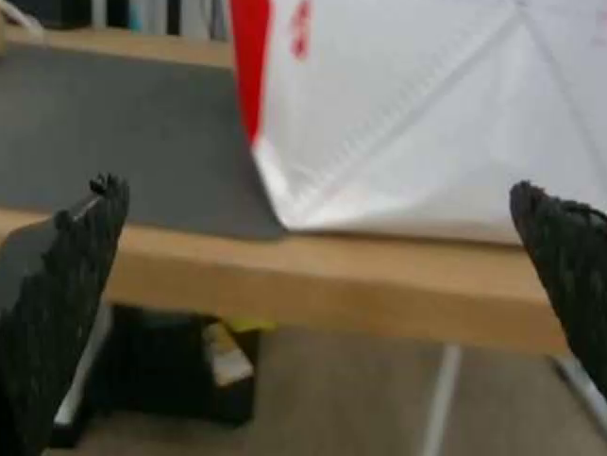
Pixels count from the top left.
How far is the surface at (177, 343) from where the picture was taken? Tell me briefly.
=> Around 1329 mm.
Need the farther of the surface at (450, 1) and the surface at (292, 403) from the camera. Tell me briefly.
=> The surface at (292, 403).
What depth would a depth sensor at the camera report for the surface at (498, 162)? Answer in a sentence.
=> It's 228 mm away.
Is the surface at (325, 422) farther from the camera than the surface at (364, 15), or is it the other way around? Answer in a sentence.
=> That's the surface at (325, 422).
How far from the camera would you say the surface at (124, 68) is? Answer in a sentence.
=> The depth is 523 mm.
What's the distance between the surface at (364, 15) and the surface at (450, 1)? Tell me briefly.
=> 40 mm
